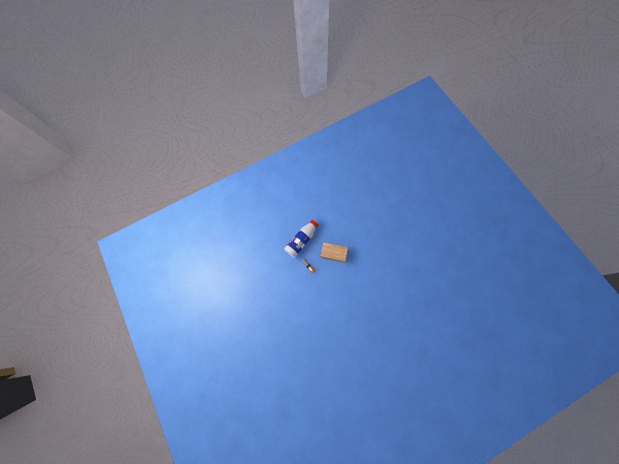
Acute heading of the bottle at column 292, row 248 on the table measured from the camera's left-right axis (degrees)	51
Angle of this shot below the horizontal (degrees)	73
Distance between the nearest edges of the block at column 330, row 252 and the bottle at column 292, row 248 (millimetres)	42
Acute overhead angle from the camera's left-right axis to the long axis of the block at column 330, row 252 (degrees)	12
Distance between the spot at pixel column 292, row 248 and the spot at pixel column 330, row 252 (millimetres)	117
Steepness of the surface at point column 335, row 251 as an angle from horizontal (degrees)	0
